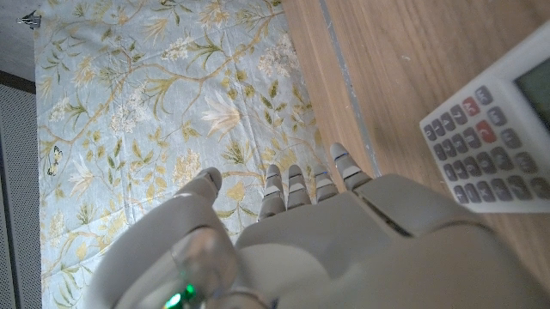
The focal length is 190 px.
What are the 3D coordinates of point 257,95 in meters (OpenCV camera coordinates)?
(-0.035, -0.152, 0.496)

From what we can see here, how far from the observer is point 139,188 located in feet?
1.539

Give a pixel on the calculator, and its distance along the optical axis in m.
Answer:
(494, 137), 0.083 m

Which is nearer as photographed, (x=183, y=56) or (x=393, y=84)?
(x=393, y=84)

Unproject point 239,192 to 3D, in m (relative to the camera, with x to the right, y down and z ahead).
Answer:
(-0.074, 0.072, 0.446)

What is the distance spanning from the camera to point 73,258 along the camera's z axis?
49.4 centimetres

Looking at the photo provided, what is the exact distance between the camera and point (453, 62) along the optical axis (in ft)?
0.335

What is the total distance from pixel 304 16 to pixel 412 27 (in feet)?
0.926

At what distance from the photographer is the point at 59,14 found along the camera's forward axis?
2.306ft

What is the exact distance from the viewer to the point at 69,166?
551mm

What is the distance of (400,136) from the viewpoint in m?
0.166

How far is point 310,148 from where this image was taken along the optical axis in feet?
1.559

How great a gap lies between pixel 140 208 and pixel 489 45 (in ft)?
1.888

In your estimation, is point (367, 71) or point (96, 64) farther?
point (96, 64)

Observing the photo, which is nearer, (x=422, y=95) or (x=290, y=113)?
(x=422, y=95)

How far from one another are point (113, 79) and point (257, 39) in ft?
1.418

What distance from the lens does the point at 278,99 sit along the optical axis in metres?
0.494

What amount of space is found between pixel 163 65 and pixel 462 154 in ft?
2.120
